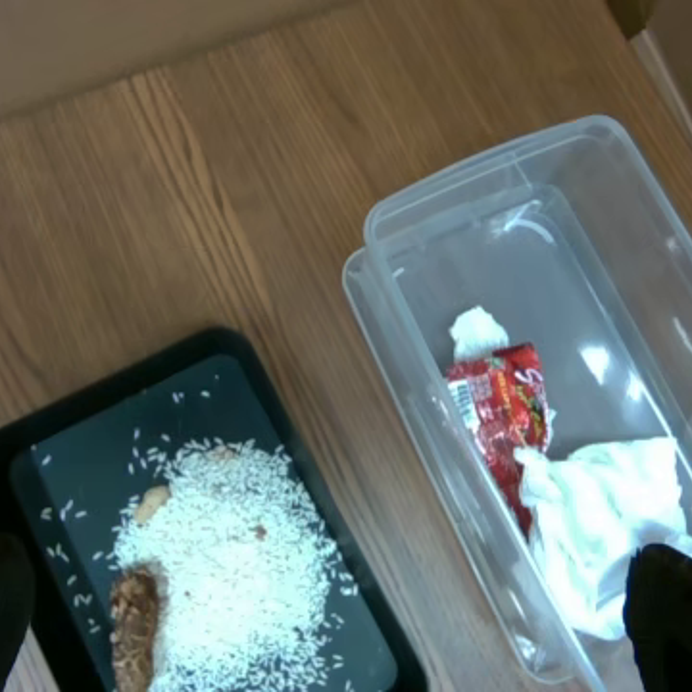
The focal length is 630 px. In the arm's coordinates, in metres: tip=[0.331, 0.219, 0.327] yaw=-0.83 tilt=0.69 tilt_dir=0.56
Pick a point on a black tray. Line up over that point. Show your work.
Black tray: pixel (75, 433)
Spot straight below the gripper: (257, 507)
Error right in the picture ≈ -0.119 m
Error up in the picture ≈ 0.046 m
Picture right, in the arm's axes = (cos(yaw), sin(yaw)) = (cos(-0.83), sin(-0.83)) = (0.675, -0.738)
Picture up, in the arm's axes = (-sin(yaw), cos(yaw)) = (0.738, 0.675)
Move = error right * picture right + error up * picture up = -0.119 * (0.675, -0.738) + 0.046 * (0.738, 0.675) = (-0.046, 0.119) m
Goal = tip + move = (0.331, 0.219) + (-0.046, 0.119) = (0.285, 0.338) m
Length of the move = sqrt((-0.046)^2 + 0.119^2) = 0.128 m
Lined up before moving (within 0.02 m)? 0.128 >= 0.02, so no
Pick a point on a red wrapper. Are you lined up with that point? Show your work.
Red wrapper: pixel (494, 383)
Spot straight below the gripper: (257, 507)
Error right in the picture ≈ 0.151 m
Error up in the picture ≈ 0.080 m
Picture right, in the arm's axes = (cos(yaw), sin(yaw)) = (cos(-0.83), sin(-0.83)) = (0.675, -0.738)
Picture up, in the arm's axes = (-sin(yaw), cos(yaw)) = (0.738, 0.675)
Move = error right * picture right + error up * picture up = 0.151 * (0.675, -0.738) + 0.080 * (0.738, 0.675) = (0.161, -0.057) m
Goal = tip + move = (0.331, 0.219) + (0.161, -0.057) = (0.492, 0.162) m
Length of the move = sqrt(0.161^2 + (-0.057)^2) = 0.171 m
Lined up (within 0.02 m)? 0.171 >= 0.02, so no
